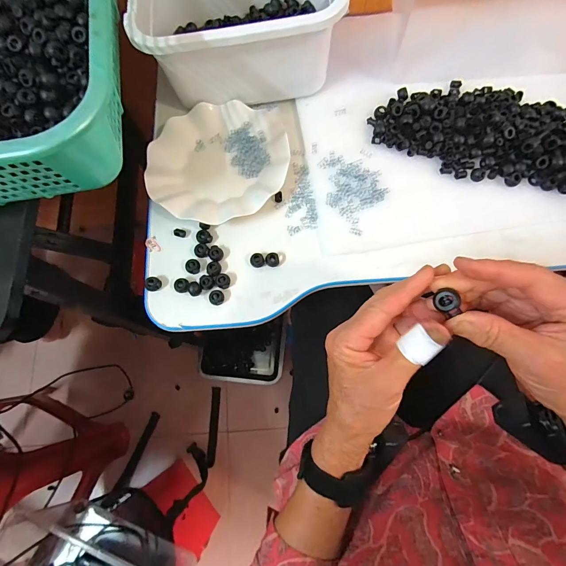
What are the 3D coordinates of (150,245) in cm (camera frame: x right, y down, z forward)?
(-16.9, -4.8, 41.6)

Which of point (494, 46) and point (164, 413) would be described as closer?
point (494, 46)

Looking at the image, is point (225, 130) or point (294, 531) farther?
point (225, 130)

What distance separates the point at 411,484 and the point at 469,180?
0.36 metres

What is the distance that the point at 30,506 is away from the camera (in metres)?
0.65

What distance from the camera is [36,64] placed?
0.34m

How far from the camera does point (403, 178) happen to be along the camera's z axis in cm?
42.1

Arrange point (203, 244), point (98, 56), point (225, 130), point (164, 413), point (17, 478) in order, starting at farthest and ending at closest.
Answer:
point (164, 413) → point (17, 478) → point (225, 130) → point (203, 244) → point (98, 56)

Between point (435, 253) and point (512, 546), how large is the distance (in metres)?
0.29

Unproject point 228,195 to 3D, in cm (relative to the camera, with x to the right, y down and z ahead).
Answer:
(-7.1, -11.4, 42.5)

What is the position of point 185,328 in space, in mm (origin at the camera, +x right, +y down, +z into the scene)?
(-116, 54, 388)

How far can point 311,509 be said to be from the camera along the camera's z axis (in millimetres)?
274

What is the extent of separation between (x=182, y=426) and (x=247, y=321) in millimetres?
733

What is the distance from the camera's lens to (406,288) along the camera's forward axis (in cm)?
23.8

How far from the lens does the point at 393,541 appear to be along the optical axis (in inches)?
10.79

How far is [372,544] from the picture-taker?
27.6 cm

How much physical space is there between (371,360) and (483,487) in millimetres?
187

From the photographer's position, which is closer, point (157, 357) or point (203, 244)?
point (203, 244)

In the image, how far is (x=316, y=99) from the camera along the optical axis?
46.5 cm

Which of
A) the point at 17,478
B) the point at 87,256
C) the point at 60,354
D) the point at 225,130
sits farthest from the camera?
the point at 60,354

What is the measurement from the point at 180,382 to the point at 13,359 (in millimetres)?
540

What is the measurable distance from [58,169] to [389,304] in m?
0.29

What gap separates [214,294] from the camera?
0.39m
